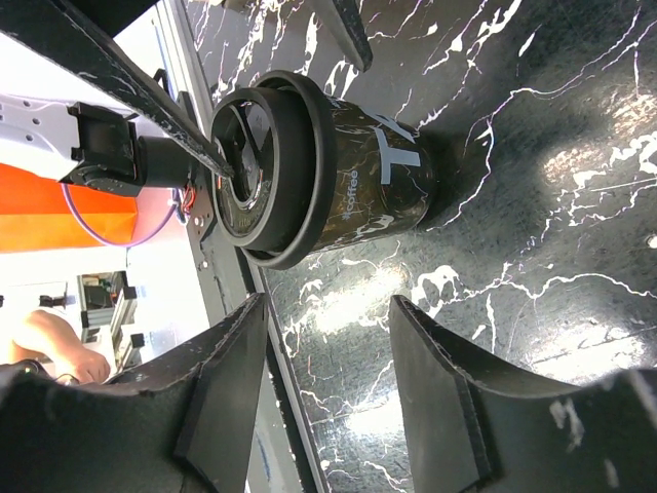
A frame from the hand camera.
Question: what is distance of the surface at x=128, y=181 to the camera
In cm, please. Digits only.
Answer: 45.1

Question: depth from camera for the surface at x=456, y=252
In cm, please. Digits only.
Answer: 22.0

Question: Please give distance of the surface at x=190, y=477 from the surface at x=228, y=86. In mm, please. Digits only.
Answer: 436

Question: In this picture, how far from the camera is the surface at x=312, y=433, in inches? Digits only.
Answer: 13.6

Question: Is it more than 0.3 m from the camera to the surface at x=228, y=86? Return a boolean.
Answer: True

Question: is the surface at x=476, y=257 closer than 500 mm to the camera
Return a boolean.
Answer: True

